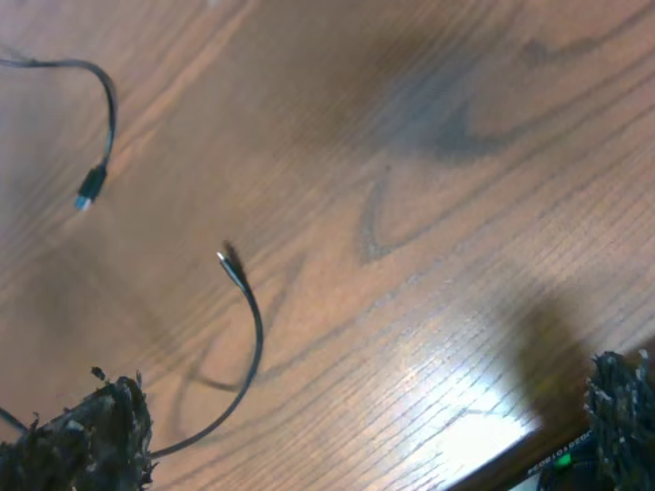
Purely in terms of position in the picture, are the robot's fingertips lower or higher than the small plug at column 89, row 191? lower
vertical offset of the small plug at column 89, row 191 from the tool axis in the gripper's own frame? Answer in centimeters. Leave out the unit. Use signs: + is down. 5.8
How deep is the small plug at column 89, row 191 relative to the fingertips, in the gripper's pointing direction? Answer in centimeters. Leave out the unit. 32.8
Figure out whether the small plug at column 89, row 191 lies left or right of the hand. left
